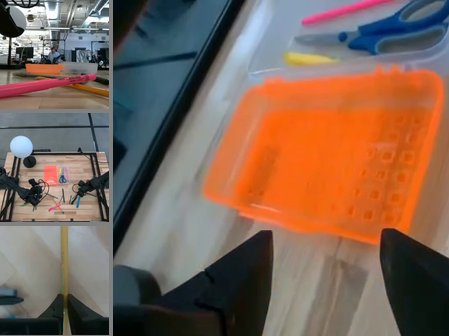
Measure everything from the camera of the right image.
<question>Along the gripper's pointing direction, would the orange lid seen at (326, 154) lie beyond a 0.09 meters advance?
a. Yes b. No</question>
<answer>a</answer>
